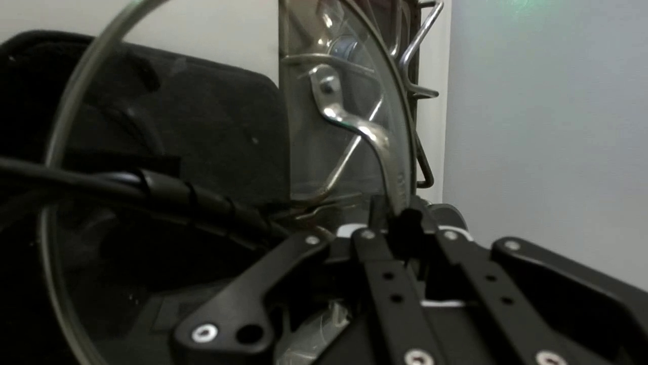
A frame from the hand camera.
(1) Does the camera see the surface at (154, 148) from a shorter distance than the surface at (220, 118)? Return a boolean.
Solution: True
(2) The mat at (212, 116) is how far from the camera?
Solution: Looks like 21.4 cm.
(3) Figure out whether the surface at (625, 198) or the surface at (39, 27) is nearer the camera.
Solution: Pretty sure it's the surface at (39, 27).
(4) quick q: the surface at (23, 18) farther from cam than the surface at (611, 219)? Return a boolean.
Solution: False
